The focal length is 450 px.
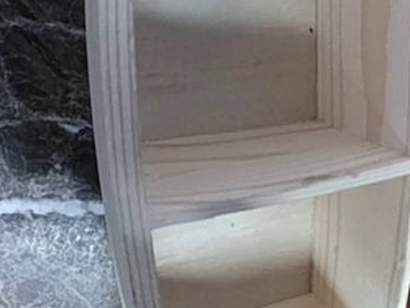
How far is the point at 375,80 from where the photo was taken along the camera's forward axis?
12.1 cm

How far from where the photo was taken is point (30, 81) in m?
0.126

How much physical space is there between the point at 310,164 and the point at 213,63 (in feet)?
0.161

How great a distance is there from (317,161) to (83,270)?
0.287 feet

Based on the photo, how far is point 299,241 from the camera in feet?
0.560

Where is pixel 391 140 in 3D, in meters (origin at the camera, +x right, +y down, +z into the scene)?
(0.052, -0.003, 0.117)

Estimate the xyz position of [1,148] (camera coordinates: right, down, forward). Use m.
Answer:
(-0.063, -0.001, 0.129)

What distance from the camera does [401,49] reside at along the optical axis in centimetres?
10.8

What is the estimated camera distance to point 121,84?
0.081 metres

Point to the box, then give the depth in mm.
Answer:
(261,169), 114 mm

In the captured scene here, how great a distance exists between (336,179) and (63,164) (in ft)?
0.270

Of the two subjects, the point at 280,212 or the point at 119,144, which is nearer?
the point at 119,144

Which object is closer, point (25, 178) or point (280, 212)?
point (25, 178)

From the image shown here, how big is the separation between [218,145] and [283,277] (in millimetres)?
69

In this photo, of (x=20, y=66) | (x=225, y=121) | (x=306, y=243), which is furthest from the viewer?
(x=306, y=243)

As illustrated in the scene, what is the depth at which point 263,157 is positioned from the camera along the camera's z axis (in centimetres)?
12.3

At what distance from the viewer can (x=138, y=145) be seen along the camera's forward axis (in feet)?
0.282

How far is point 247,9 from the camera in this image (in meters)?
0.139
